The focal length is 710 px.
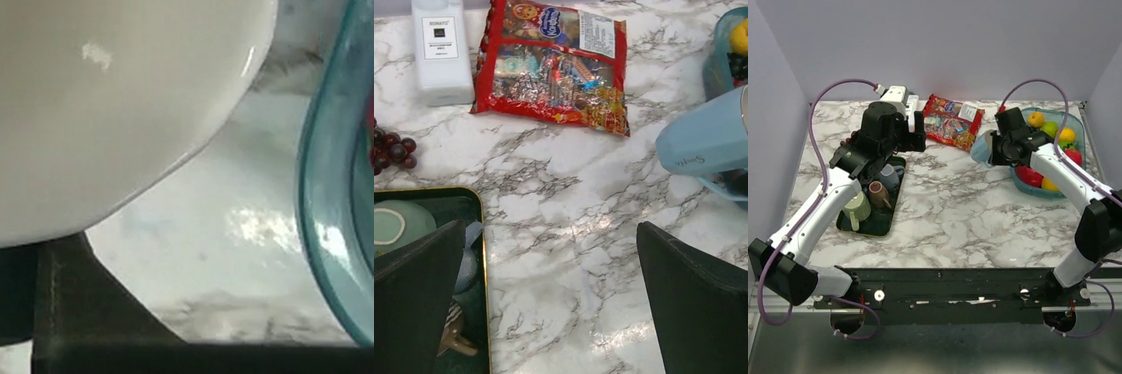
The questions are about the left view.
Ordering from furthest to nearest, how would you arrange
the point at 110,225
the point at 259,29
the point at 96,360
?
1. the point at 110,225
2. the point at 259,29
3. the point at 96,360

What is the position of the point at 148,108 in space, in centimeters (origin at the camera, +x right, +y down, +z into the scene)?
(-0.6, -1.2, 11.0)

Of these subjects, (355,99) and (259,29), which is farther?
(355,99)

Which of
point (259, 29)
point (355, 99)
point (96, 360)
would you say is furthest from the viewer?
point (355, 99)

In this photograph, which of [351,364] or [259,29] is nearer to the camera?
[351,364]

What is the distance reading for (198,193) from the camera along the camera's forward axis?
300 mm

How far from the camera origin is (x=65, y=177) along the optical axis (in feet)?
0.353

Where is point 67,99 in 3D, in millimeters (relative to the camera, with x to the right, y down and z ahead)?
(-19, -14, 111)

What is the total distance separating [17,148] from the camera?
108 mm

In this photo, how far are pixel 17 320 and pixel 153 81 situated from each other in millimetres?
44

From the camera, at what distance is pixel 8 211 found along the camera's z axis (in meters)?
0.104

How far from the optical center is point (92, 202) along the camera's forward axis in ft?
0.349

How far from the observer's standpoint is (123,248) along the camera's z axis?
307mm

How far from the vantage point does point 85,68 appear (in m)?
0.112

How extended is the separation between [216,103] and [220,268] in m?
0.209

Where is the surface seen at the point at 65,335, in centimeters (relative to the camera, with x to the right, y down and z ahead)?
(-1.4, 1.6, 7.9)

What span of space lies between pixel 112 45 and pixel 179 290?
21.2cm

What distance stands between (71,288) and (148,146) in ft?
0.085

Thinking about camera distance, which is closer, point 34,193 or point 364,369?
point 364,369

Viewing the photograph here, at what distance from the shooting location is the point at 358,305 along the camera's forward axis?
0.225 metres

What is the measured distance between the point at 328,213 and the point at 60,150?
0.123 metres

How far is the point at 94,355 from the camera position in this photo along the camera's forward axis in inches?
1.38
